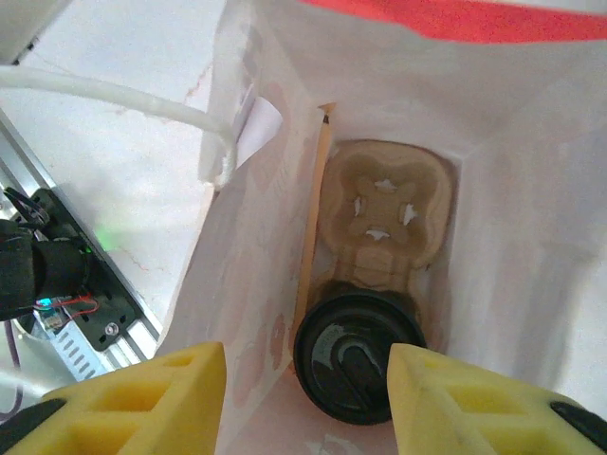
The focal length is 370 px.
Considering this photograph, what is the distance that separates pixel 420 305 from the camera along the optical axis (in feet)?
1.024

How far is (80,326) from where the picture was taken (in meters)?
0.420

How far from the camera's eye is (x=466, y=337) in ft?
0.729

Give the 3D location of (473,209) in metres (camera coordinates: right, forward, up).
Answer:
(0.117, 0.253, 0.012)

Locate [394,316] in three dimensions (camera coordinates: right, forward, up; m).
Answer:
(0.060, 0.242, -0.058)

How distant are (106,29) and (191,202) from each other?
234 millimetres

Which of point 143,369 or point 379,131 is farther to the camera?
point 379,131

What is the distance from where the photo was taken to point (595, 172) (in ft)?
0.341

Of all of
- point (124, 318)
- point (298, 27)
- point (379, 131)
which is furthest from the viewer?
point (124, 318)

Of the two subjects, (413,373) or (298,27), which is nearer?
(413,373)

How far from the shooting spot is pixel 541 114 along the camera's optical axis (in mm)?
147

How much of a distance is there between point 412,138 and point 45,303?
419 mm

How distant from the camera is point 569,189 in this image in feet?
0.392

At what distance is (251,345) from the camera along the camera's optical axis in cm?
24.1

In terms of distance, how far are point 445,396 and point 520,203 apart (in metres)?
0.134

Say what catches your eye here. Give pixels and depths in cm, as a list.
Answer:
- brown cardboard carrier (384, 213): 35.7 cm
- takeout coffee (358, 355): 23.5 cm

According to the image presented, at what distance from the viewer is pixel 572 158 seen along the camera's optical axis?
12.0 centimetres

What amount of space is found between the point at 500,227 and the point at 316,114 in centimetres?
12.7
